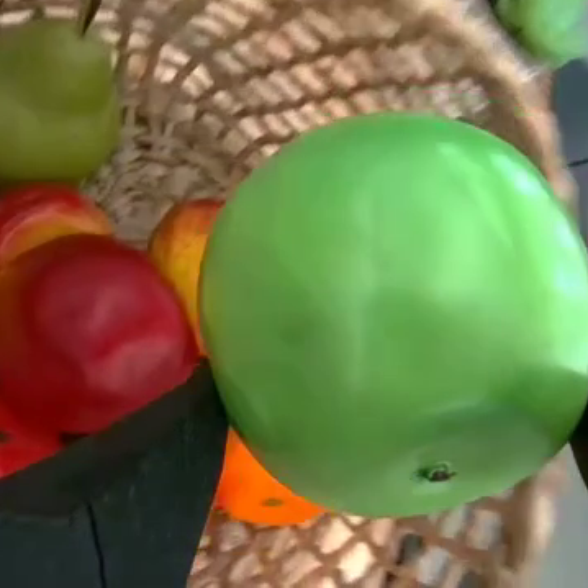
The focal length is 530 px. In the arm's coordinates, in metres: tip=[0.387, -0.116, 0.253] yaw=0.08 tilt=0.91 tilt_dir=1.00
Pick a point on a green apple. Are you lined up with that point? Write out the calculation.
Green apple: at (398, 310)
Spot straight below the gripper: (404, 388)
Error right in the image ≈ -0.025 m
Error up in the image ≈ 0.006 m
Image right, in the arm's axes = (cos(yaw), sin(yaw)) = (cos(0.08), sin(0.08)) = (0.997, 0.080)
Image up, in the arm's axes = (-sin(yaw), cos(yaw)) = (-0.080, 0.997)
Move = error right · image right + error up · image up = -0.025 · (0.997, 0.080) + 0.006 · (-0.080, 0.997) = (-0.025, 0.004) m
Goal = tip + move = (0.387, -0.116) + (-0.025, 0.004) = (0.362, -0.112) m
Distance to move = √((-0.025)² + 0.004²) = 0.025 m
Lined up (within 0.02 m)? 0.025 ≥ 0.02, so no
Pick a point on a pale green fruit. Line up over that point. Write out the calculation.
Pale green fruit: at (27, 100)
Spot straight below the gripper: (404, 388)
Error right in the image ≈ -0.071 m
Error up in the image ≈ 0.142 m
Image right, in the arm's axes = (cos(yaw), sin(yaw)) = (cos(0.08), sin(0.08)) = (0.997, 0.080)
Image up, in the arm's axes = (-sin(yaw), cos(yaw)) = (-0.080, 0.997)
Move = error right · image right + error up · image up = -0.071 · (0.997, 0.080) + 0.142 · (-0.080, 0.997) = (-0.082, 0.136) m
Goal = tip + move = (0.387, -0.116) + (-0.082, 0.136) = (0.305, 0.020) m
Distance to move = √((-0.082)² + 0.136²) = 0.159 m
Lined up before the move (within 0.02 m)? 0.159 ≥ 0.02, so no
